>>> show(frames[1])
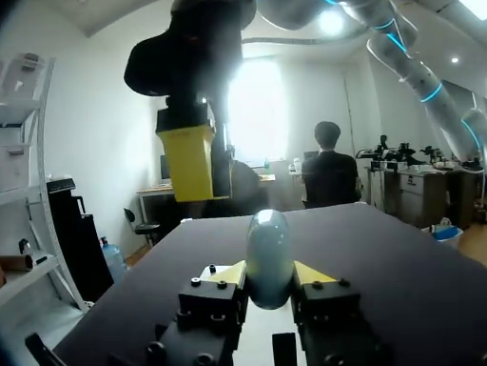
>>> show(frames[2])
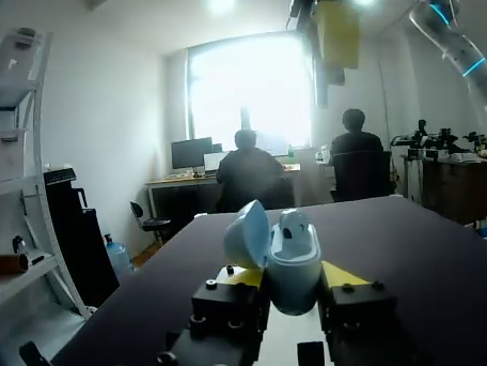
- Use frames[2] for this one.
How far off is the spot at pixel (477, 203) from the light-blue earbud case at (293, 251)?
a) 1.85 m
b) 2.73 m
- a)
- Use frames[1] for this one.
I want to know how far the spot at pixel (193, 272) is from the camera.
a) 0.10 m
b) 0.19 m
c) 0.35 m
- c)
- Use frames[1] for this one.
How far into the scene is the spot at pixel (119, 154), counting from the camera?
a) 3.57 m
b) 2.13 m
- b)
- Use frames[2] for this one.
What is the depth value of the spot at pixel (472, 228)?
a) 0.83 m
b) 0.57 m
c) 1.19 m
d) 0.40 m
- a)
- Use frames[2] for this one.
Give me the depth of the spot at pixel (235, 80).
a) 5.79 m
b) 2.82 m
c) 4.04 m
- b)
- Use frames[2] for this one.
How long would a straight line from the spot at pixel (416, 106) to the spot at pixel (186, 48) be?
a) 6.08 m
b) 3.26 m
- b)
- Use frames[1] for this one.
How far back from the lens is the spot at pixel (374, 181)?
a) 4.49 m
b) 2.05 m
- b)
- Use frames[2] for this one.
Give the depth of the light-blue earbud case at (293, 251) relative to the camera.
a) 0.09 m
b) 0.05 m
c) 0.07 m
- a)
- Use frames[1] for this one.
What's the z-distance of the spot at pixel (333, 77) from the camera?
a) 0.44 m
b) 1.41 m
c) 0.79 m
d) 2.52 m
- d)
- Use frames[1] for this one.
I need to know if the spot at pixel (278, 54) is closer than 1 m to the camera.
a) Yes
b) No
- b)
